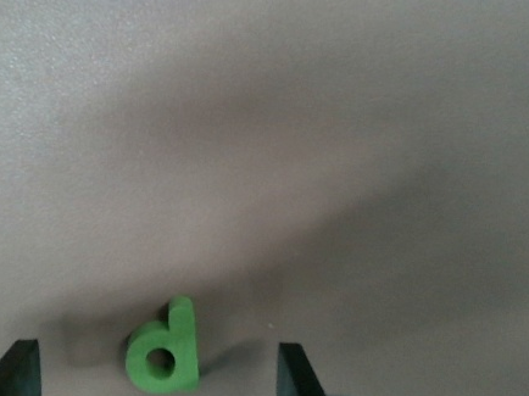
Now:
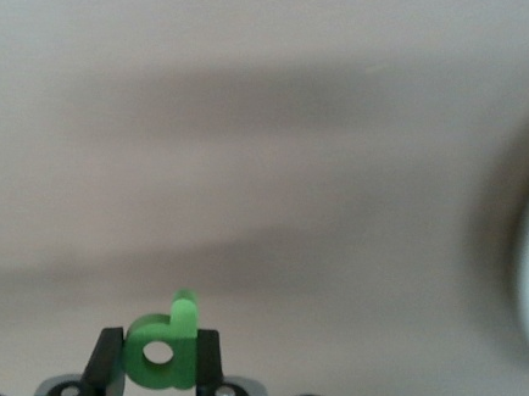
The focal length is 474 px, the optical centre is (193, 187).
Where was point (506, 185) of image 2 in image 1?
out of view
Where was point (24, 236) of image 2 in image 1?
[272, 210]
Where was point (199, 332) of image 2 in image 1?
on the gripper
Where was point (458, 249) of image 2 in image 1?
out of view
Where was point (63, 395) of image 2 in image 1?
on the gripper
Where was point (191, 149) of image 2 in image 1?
out of view
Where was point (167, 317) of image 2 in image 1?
moved
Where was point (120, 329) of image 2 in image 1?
on the gripper
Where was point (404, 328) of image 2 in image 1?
out of view
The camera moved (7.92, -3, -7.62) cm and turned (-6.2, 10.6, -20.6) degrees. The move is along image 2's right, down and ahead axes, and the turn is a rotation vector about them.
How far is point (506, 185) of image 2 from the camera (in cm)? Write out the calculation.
In image 1: out of view, so can't triangulate
Depth ≈ 24.1 cm
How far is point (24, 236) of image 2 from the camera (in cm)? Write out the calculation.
In image 1: (272, 210)
Lens distortion: small
Without the rotation = (272, 210) rotated by (6.2, -10.6, 20.6) degrees = (181, 170)
Parallax in x = 181 − 24 = 157 px
Pixels from centre = 181 − 193 = -12 px
Depth = (focal length × move right − pixels from centre × move ahead) ÷ parallax = (474 × 7.92 − (-12) × (-7.62)) ÷ 157 = (3754.08 − 91.44) ÷ 157 = 3662.64 ÷ 157 = 23.3 cm
